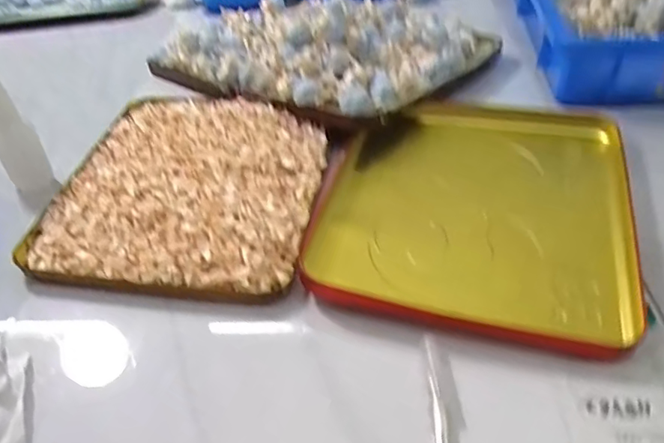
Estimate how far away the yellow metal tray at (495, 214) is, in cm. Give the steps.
Endpoints: (301, 242), (638, 244)
True size ≈ 25.1 cm
Size in pixels = √((638 - 301)² + (244 - 242)²) = 337 px
Focal length ≈ 560 px
Distance from the camera = focal length · true size / size in pixels = 560 · 25.1 / 337 = 41.7 cm
